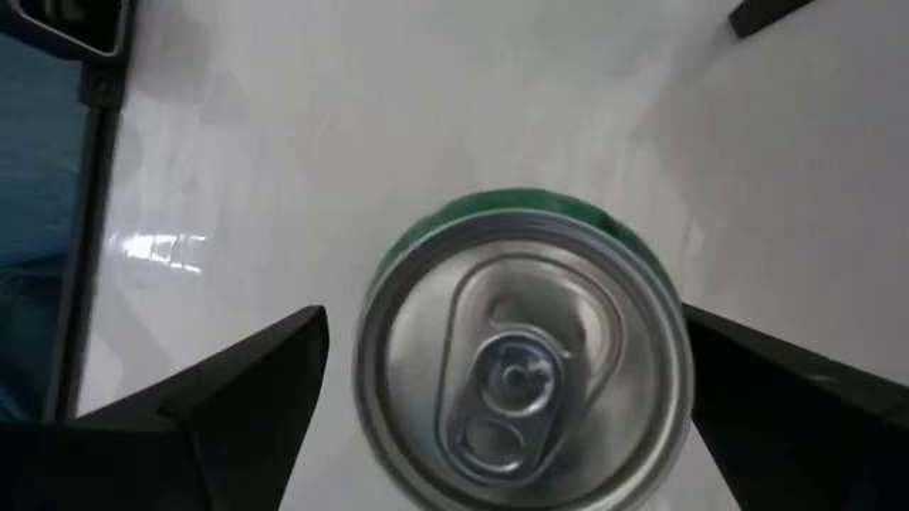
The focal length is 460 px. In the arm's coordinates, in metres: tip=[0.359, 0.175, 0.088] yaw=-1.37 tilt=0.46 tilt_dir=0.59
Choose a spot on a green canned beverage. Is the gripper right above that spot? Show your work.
Green canned beverage: at (526, 371)
Going straight down, the gripper lands at: (494, 333)
Offset right in the image ≈ 0.007 m
Offset up in the image ≈ -0.004 m
Image right, in the arm's axes = (cos(yaw), sin(yaw)) = (cos(-1.37), sin(-1.37)) = (0.199, -0.980)
Image up, in the arm's axes = (-sin(yaw), cos(yaw)) = (0.980, 0.199)
Move = offset right × image right + offset up × image up = 0.007 × (0.199, -0.980) + (-0.004) × (0.980, 0.199) = (-0.003, -0.008) m
Goal = tip + move = (0.359, 0.175) + (-0.003, -0.008) = (0.356, 0.167) m
Length of the move = √((-0.003)² + (-0.008)²) = 0.009 m
Lined up (within 0.02 m)? 0.009 < 0.02, so yes
